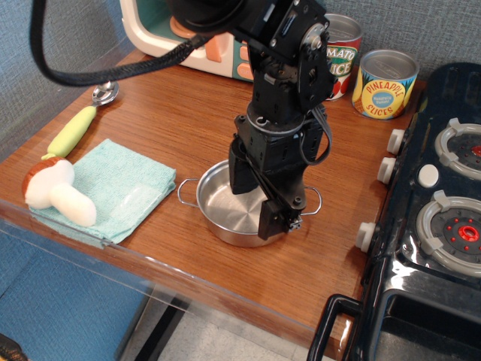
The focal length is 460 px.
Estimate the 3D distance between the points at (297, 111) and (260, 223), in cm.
10.2
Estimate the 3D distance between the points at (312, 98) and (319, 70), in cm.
2.0
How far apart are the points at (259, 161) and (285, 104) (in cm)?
5.9
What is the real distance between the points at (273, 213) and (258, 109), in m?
0.078
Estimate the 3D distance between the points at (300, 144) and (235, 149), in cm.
6.4
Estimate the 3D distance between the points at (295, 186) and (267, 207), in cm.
2.6
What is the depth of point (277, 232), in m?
0.373
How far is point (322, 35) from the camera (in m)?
0.253
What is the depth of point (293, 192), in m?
0.322
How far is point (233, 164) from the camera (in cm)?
37.5
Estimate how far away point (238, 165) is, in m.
0.372
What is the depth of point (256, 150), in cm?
32.7
